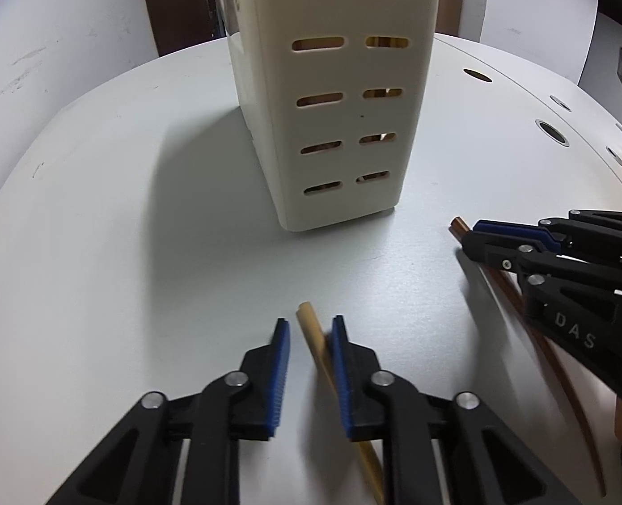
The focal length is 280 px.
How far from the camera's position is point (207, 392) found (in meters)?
0.068

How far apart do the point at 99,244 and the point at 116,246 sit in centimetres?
2.3

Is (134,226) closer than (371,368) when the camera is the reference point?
No

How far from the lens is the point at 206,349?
123 mm

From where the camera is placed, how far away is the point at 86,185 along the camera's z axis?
0.700 ft

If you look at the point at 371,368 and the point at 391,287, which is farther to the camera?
the point at 391,287

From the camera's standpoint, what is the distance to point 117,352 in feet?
0.393

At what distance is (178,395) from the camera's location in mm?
109

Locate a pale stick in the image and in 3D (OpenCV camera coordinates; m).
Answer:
(313,334), at (0.001, 0.038, 0.123)

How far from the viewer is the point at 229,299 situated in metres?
0.138

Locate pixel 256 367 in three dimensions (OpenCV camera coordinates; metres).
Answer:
(-0.018, 0.038, 0.085)

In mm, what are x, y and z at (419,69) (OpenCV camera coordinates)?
(44, -76, 88)

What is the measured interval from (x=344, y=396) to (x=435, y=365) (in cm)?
6.2

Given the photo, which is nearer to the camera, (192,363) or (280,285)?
(192,363)

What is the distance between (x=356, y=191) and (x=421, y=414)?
10.9cm

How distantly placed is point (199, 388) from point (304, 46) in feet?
0.486

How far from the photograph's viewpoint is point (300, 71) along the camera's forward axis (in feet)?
0.264

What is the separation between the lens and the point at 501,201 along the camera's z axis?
174mm
